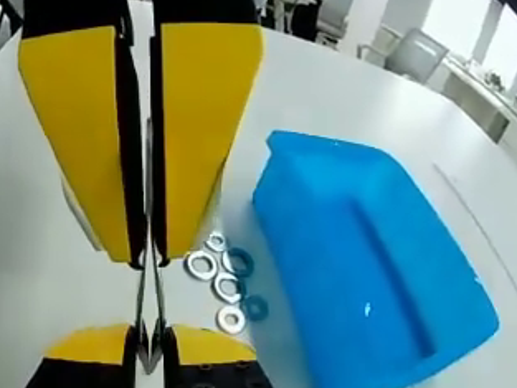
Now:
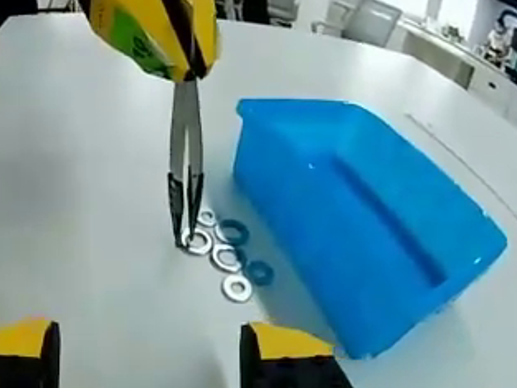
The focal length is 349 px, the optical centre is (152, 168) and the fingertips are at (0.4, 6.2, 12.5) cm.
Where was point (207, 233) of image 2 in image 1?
[213, 259]
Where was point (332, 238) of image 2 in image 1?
[332, 293]
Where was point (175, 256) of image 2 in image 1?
[177, 277]
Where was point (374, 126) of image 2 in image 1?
[397, 177]
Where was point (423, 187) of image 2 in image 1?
[432, 250]
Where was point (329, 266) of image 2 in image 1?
[323, 315]
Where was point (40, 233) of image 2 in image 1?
[53, 229]
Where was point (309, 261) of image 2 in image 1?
[305, 306]
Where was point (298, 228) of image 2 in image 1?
[301, 271]
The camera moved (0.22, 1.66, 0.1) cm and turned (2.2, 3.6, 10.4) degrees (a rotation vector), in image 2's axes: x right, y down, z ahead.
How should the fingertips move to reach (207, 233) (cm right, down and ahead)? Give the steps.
Match in image 1: (213, 259)
Lens distortion: small
With the camera's turn undone = (213, 259) rotated by (-2.2, -3.6, -10.4) degrees = (208, 262)
Shift in y = 262 - 233 = 29 px
Pixels from centre = 262 - 168 = 94 px
Depth = (focal length * move down - pixels from centre * move ahead) / shift = (349 * 1.66 - 94 * 0.1) / 29 = (579.34 - 9.4) / 29 = 569.94 / 29 = 19.7 cm
Right of the camera = (x - centre x) * depth / focal length = (207 - 152) * 19.7 / 349 = 3.1 cm
Down from the camera = (y - centre y) * depth / focal length = (233 - 168) * 19.7 / 349 = 3.7 cm
From the fingertips = (right, down, depth) - fingertips = (3.1, 3.7, 19.7) - (0.4, 6.2, 12.5) = (2.7, -2.5, 7.2) cm
Between the fingers? no
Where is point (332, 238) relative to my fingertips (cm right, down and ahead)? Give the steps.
Match in image 1: (332, 293)
Lens distortion: too large to triangulate
Depth ≈ 14.3 cm
Right of the camera ≈ 8.3 cm
Down from the camera ≈ 3.2 cm
From the fingertips = (right, down, depth) - fingertips = (8.3, 3.2, 14.3) - (0.4, 6.2, 12.5) = (7.9, -3.0, 1.8) cm
Between the fingers? no
